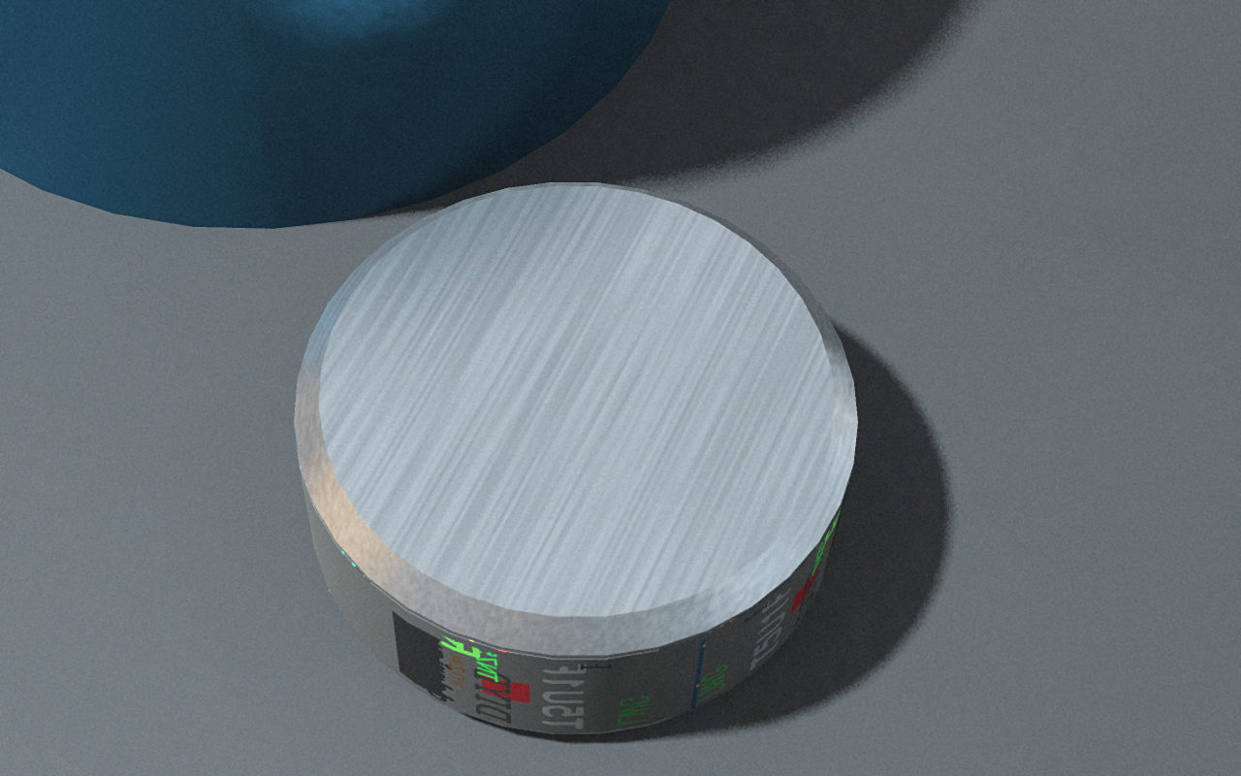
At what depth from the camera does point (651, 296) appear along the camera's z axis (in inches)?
12.27

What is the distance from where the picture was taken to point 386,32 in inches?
12.76

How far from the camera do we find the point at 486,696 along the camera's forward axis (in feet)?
0.977

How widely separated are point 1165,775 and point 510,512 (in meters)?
0.109

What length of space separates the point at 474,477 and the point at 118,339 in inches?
3.40

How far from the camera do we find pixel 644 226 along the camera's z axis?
0.319m

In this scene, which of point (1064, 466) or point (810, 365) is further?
point (1064, 466)

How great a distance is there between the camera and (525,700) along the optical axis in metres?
0.296

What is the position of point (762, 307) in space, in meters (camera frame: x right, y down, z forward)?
(0.022, -0.012, 0.311)

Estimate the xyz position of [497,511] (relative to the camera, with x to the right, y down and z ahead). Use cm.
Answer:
(-1.8, 1.8, 29.0)

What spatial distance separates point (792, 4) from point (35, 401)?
0.534 ft

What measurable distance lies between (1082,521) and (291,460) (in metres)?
0.131

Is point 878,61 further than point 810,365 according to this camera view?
Yes

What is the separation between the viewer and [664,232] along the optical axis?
31.9 centimetres

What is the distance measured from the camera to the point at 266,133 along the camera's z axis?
338mm

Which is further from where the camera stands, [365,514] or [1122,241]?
[1122,241]

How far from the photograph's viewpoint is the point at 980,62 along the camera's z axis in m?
0.389
